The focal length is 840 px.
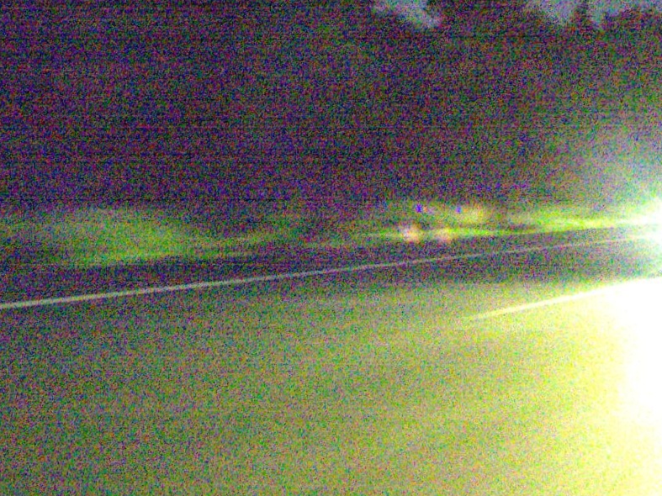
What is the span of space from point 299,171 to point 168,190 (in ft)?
18.9

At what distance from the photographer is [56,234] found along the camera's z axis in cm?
1485

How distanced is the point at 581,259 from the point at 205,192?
30.8ft

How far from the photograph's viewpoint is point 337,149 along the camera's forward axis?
28377 millimetres

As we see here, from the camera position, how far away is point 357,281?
12.7 meters

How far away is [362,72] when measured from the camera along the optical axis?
30901 millimetres

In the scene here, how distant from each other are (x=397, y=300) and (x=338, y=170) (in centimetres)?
1734

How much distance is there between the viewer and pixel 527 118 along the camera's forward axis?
4101cm

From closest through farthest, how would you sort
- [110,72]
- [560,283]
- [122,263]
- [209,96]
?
1. [560,283]
2. [122,263]
3. [110,72]
4. [209,96]

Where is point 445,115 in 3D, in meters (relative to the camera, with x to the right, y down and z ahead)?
(4.37, -5.03, 34.16)

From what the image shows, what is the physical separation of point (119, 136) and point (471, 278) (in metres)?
11.3

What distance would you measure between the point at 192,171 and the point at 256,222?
2384mm

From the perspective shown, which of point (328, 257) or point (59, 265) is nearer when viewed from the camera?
point (59, 265)

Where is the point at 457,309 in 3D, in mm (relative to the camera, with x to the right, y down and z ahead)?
(1401, 668, 10291)

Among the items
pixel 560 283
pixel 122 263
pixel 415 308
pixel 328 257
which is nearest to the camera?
pixel 415 308

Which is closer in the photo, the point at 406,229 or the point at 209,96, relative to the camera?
the point at 406,229

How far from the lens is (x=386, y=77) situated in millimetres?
33300

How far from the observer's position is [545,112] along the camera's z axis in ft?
139

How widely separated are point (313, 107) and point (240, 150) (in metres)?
3.80

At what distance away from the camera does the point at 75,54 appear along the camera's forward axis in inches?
836

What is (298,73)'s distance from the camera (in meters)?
28.1

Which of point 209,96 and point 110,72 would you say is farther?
point 209,96

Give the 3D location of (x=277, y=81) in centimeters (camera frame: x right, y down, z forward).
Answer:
(-176, -539, 2803)
